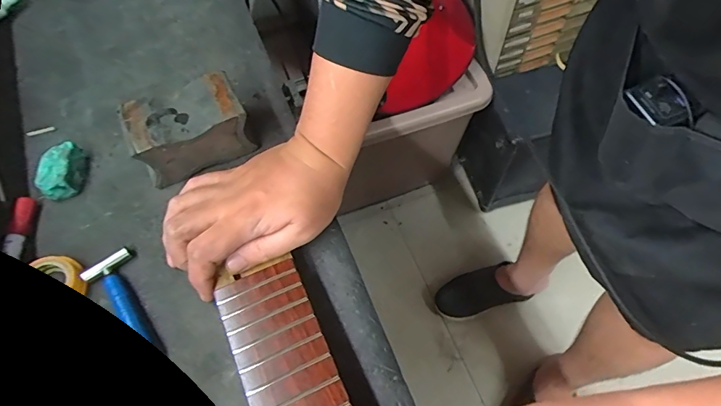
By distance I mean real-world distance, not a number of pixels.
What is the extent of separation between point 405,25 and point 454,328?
905mm

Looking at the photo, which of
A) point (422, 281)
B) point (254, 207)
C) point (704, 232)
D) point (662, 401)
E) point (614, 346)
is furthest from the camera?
point (422, 281)

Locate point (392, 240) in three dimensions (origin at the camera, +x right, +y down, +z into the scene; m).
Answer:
(0.090, 0.106, 1.237)

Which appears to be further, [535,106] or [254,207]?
[535,106]

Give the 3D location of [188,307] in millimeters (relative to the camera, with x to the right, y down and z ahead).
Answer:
(-145, 88, 368)

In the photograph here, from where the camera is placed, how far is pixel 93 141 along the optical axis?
1.518 feet

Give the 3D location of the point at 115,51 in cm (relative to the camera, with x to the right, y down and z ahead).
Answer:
(-29.8, -18.4, 53.1)

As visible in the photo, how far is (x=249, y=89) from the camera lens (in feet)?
1.589

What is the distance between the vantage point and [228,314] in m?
0.334

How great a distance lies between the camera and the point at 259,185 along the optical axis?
363mm

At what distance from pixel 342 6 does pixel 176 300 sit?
0.893ft

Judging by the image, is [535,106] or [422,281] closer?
[535,106]

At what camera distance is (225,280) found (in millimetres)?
362

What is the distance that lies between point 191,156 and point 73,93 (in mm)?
201

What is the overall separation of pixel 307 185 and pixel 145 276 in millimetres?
167

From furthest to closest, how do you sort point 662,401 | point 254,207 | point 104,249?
point 104,249 → point 254,207 → point 662,401

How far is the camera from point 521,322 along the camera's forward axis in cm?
107.7

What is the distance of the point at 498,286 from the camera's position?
1.069m

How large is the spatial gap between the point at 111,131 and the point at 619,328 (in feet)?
2.539

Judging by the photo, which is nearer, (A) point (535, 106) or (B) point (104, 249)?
(B) point (104, 249)

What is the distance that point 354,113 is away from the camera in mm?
360

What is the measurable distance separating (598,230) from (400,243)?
29.76 inches

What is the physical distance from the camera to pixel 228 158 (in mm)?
433
